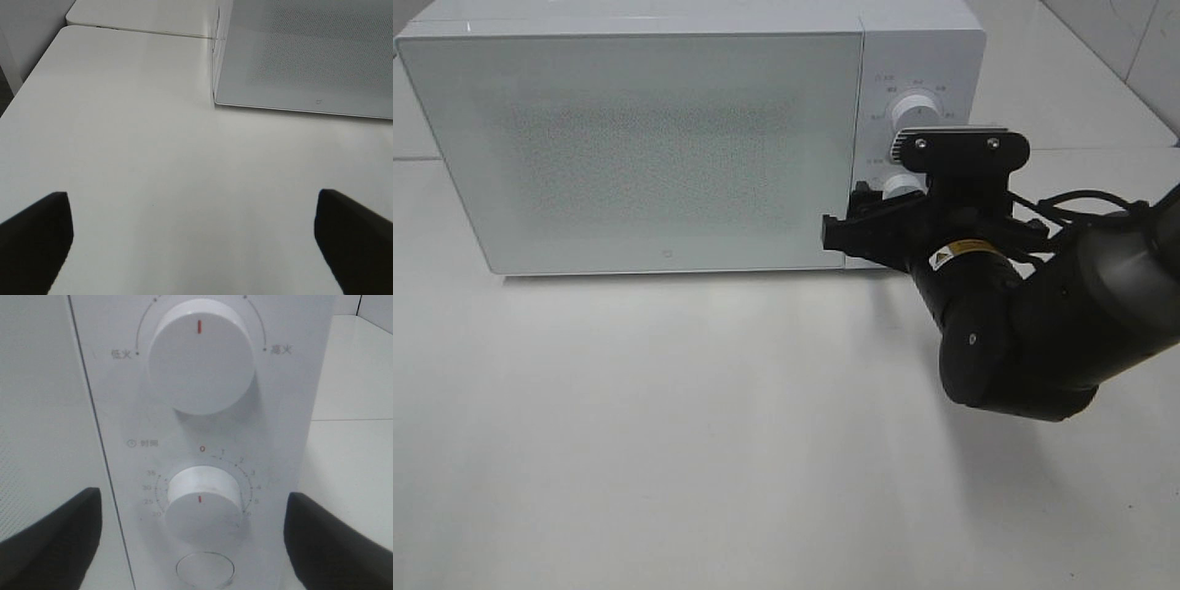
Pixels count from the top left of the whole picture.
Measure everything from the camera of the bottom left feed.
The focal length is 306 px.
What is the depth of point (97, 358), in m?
0.119
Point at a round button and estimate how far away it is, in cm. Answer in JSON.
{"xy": [205, 570], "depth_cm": 18.8}
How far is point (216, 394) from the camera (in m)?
0.109
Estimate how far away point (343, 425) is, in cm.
41.0
